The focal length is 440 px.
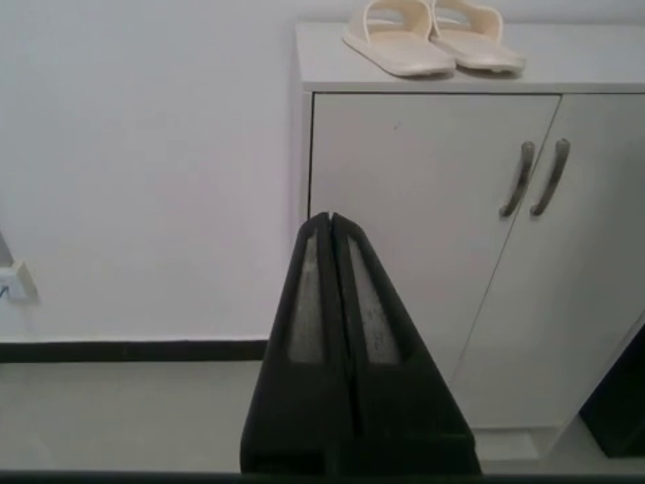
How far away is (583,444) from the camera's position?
845 millimetres

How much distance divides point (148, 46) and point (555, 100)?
0.465 m

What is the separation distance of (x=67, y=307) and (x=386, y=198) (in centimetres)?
65.3

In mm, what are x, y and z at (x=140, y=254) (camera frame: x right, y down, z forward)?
(-308, 22, 725)

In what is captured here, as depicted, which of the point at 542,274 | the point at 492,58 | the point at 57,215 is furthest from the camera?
the point at 57,215

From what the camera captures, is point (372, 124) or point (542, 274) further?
point (542, 274)

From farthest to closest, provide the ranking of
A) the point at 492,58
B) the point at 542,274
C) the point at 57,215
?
the point at 57,215
the point at 542,274
the point at 492,58

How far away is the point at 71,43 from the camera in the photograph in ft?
1.753

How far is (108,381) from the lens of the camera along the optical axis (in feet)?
2.721

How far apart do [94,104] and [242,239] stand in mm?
294

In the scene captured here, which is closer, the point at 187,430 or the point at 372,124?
the point at 372,124

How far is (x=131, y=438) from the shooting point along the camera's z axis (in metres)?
0.760

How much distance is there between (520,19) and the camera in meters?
0.592

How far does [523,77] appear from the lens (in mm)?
392

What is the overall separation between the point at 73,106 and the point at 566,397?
0.818 metres

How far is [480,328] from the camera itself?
0.560m

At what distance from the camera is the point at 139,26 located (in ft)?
1.751

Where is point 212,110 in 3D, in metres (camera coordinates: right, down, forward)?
(-0.151, -0.180, 0.600)

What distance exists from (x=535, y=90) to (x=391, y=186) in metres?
0.142

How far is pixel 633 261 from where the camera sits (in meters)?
0.521

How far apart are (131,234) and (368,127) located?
482 mm

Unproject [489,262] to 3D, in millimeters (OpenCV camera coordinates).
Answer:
(181, 23, 494)
